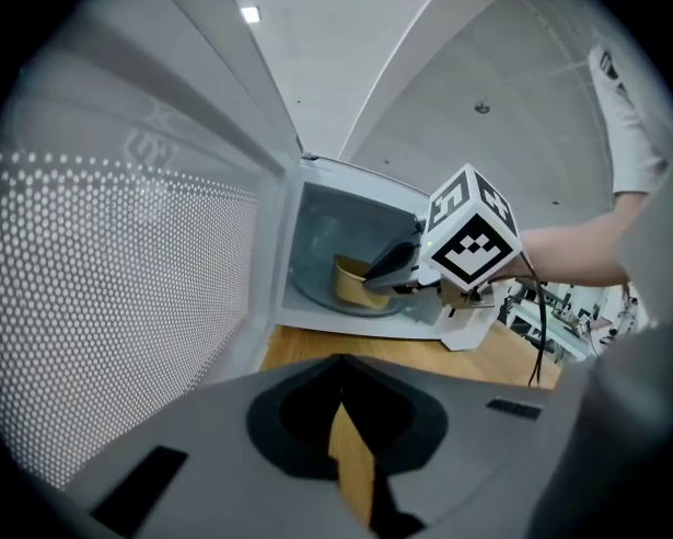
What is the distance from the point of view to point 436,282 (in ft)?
0.461

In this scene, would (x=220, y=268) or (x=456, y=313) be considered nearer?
(x=220, y=268)

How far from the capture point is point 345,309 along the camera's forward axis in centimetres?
24.9

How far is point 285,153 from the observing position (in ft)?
0.384

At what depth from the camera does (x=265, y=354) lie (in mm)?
186

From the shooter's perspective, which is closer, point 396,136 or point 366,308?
point 366,308

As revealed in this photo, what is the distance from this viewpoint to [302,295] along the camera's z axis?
0.251m

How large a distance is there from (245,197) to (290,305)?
0.547ft

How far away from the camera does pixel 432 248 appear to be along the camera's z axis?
0.118 m

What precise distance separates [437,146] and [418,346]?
4.594 m

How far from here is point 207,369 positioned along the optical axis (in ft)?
0.267

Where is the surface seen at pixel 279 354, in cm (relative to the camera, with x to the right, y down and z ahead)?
(-7.6, 11.4, 20.1)

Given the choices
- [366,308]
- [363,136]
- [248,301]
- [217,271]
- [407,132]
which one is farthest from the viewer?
[407,132]

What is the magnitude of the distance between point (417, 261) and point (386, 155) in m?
5.296

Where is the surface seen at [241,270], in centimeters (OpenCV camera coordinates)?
(-7.5, 0.0, 11.9)

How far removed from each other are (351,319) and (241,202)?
0.696 ft

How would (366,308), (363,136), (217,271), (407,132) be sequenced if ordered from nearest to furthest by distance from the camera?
(217,271)
(366,308)
(363,136)
(407,132)

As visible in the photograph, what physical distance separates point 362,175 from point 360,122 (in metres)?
2.038

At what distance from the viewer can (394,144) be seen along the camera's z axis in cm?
349.4

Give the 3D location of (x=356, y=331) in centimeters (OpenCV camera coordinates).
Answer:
(3.2, 10.0, 25.5)

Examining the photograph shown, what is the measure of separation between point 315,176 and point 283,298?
0.168m

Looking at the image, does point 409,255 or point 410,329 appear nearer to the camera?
point 409,255

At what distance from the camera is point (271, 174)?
0.394ft
